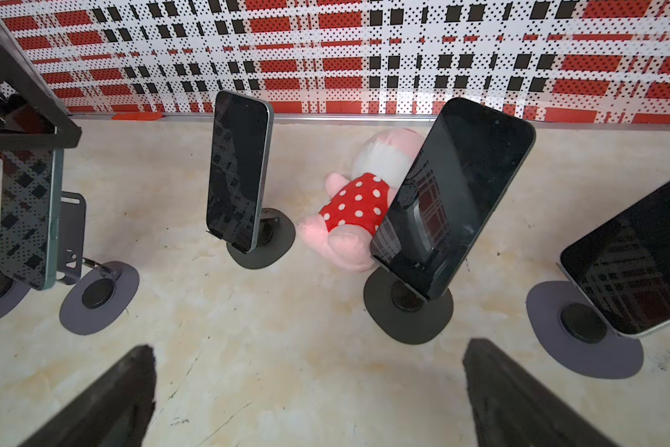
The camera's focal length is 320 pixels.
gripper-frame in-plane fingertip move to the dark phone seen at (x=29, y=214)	left: 23.2 centimetres; down: 5.2 centimetres
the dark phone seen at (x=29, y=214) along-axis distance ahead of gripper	16.8 centimetres
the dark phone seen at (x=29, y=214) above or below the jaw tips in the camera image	above
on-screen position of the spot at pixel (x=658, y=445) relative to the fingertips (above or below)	below
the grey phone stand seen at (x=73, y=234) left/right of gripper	left
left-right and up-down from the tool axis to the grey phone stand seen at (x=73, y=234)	left: 23.0 centimetres; down: 9.3 centimetres
